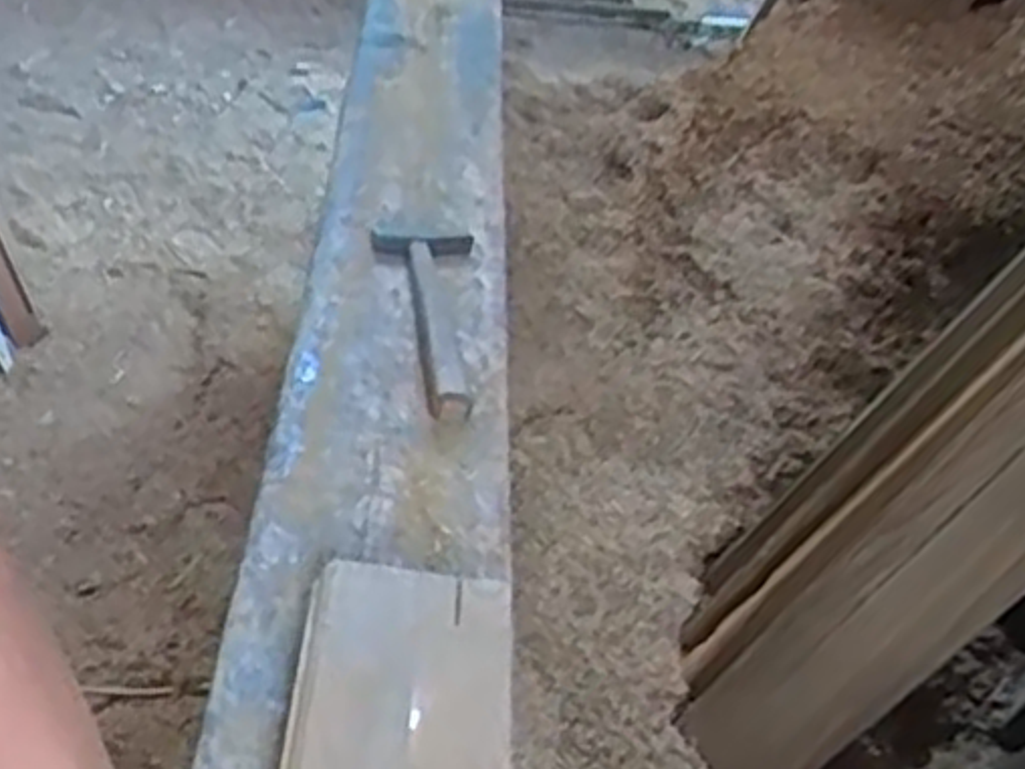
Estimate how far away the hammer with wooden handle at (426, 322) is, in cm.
108.8
